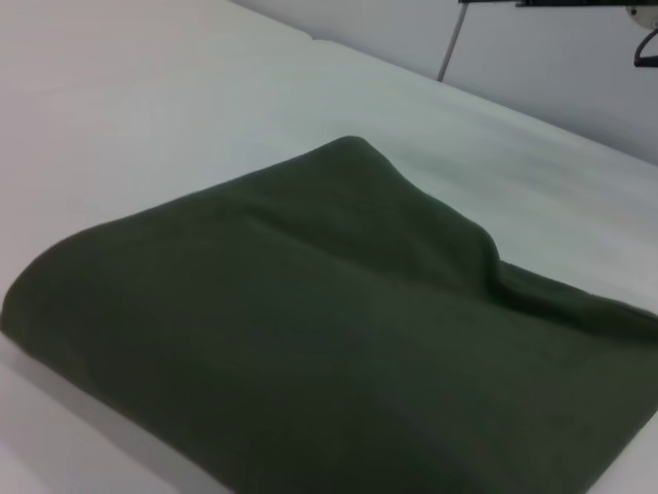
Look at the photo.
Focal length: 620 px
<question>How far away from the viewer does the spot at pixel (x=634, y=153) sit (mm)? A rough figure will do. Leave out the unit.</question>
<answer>754</answer>
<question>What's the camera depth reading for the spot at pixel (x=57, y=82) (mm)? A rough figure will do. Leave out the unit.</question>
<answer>512</answer>
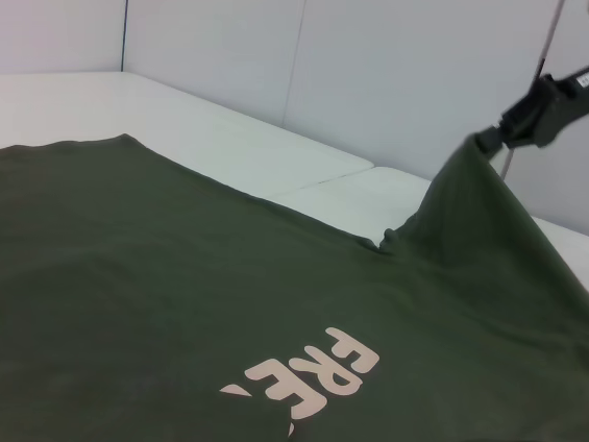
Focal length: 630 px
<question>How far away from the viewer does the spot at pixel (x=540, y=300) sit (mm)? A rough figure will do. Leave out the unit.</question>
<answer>561</answer>
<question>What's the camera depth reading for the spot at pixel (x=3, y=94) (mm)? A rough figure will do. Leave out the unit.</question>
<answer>913</answer>
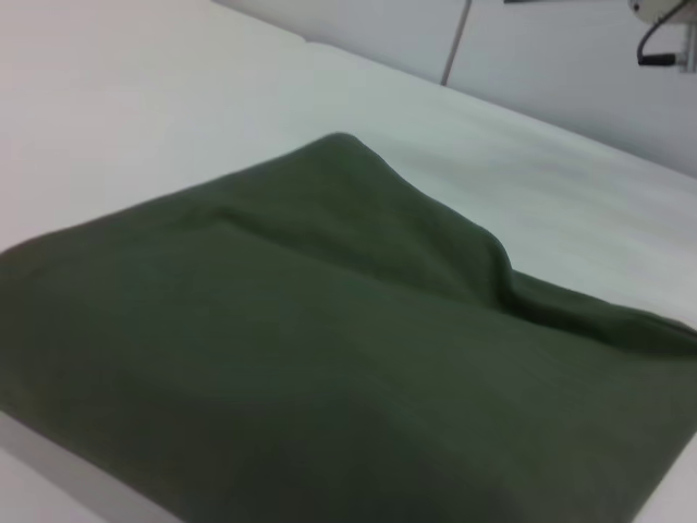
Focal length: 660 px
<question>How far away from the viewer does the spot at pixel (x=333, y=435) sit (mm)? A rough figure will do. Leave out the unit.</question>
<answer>247</answer>
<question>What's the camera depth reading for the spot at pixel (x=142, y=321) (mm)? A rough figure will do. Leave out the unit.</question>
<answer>275</answer>
